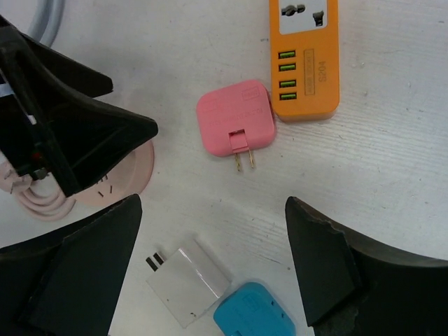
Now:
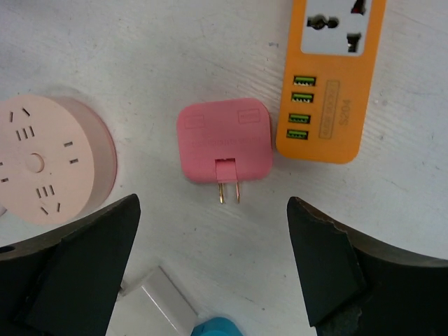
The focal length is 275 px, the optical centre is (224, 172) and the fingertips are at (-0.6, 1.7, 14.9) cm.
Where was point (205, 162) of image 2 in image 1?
[221, 136]
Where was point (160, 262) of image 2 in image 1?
[194, 235]
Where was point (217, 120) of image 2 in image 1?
[226, 101]
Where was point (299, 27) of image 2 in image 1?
[276, 17]
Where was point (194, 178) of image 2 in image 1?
[214, 151]
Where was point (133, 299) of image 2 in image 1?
[172, 262]
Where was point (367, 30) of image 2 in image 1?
[327, 7]
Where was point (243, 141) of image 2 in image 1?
[248, 114]
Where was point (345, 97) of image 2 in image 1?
[320, 60]
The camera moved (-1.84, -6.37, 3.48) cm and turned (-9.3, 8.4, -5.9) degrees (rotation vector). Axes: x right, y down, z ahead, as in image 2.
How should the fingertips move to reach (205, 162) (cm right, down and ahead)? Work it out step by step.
Same point in image 1: (221, 136)
Lens distortion: small
With the camera's turn undone = (221, 136) rotated by (9.3, -8.4, 5.9) degrees = (186, 86)
Disparity in y = 86 - 162 = -76 px
Pixels from centre = 86 - 172 = -86 px
Depth = (focal length * move down - pixels from centre * move ahead) / disparity = (275 * (-6.37) - (-86) * 3.48) / (-76) = (-1751.75 - (-299.28)) / (-76) = -1452.47 / (-76) = 19.1 cm
Right of the camera = (x - centre x) * depth / focal length = (205 - 224) * 19.1 / 275 = -1.3 cm
Down from the camera = (y - centre y) * depth / focal length = (162 - 172) * 19.1 / 275 = -0.7 cm
Offset = (right, down, depth) - fingertips = (-1.3, -0.7, 19.1) - (-0.6, 1.7, 14.9) = (-0.7, -2.4, 4.2) cm
Between the fingers? no
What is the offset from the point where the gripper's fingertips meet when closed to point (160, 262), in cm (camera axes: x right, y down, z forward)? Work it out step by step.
Same point in image 1: (194, 235)
Lens distortion: small
With the camera's turn undone = (194, 235) rotated by (9.3, -8.4, 5.9) degrees = (149, 185)
Disparity in y = 185 - 262 = -77 px
Pixels from centre = 185 - 172 = 13 px
Depth = (focal length * move down - pixels from centre * move ahead) / disparity = (275 * (-6.37) - 13 * 3.48) / (-77) = (-1751.75 - 45.24) / (-77) = -1796.99 / (-77) = 23.3 cm
Right of the camera = (x - centre x) * depth / focal length = (160 - 224) * 23.3 / 275 = -5.4 cm
Down from the camera = (y - centre y) * depth / focal length = (262 - 172) * 23.3 / 275 = 7.6 cm
Offset = (right, down, depth) - fingertips = (-5.4, 7.6, 23.3) - (-0.6, 1.7, 14.9) = (-4.8, 5.9, 8.4) cm
Between the fingers? no
